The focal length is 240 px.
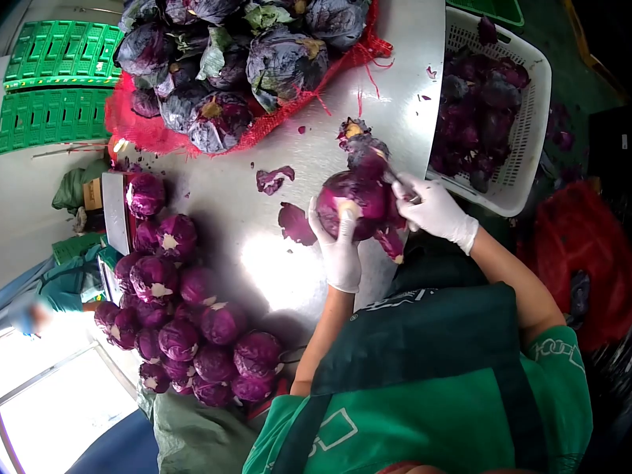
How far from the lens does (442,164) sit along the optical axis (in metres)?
0.748

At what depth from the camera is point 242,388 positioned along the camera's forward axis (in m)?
0.512

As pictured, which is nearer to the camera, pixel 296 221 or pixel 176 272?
pixel 296 221

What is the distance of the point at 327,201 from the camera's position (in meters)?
0.354

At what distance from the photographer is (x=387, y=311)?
271 mm

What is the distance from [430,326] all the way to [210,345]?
0.508 m

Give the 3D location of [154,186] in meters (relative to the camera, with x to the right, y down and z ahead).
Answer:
(-0.430, -0.138, 0.538)

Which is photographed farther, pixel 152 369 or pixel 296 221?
pixel 152 369

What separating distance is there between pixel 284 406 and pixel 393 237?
331mm

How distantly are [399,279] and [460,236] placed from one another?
16.7 centimetres

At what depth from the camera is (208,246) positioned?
608 millimetres

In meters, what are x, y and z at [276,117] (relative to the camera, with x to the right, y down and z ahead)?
(-0.067, -0.209, 0.387)

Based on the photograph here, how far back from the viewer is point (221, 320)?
0.524 m

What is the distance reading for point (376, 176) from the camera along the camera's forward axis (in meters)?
0.386

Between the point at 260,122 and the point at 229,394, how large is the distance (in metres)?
0.661

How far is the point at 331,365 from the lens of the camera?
0.839 ft

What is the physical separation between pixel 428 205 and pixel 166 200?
68.0 centimetres

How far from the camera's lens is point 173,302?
583mm

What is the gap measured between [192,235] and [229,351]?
1.000 feet

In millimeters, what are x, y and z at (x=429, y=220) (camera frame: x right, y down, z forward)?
(151, -22, 298)
